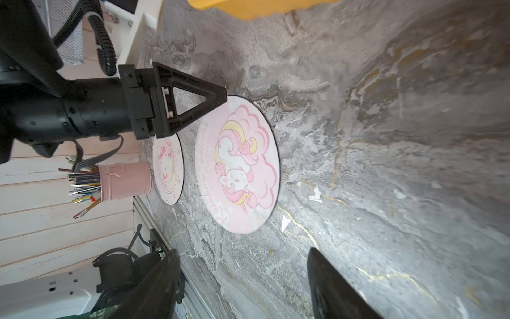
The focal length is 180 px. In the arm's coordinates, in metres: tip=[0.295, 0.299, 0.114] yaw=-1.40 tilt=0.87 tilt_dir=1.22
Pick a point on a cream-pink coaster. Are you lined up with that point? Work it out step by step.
Cream-pink coaster: at (236, 152)
Going straight down, the gripper lands at: (325, 210)
Gap right in the image: about -0.124 m
Gap up in the image: about 0.047 m
Image right, in the arm's axes = (cos(yaw), sin(yaw)) = (cos(-1.40), sin(-1.40)) = (0.170, -0.985)
Image up, in the arm's axes = (-sin(yaw), cos(yaw)) = (0.985, 0.170)
Move = gap right * image right + gap up * image up = -0.124 * (0.170, -0.985) + 0.047 * (0.985, 0.170) = (0.025, 0.130) m
Goal = tip + move = (0.295, 0.299) + (0.025, 0.130) = (0.320, 0.429) m
Distance to move = sqrt(0.025^2 + 0.130^2) = 0.132 m
Lined up (within 0.02 m)? 0.132 >= 0.02, so no
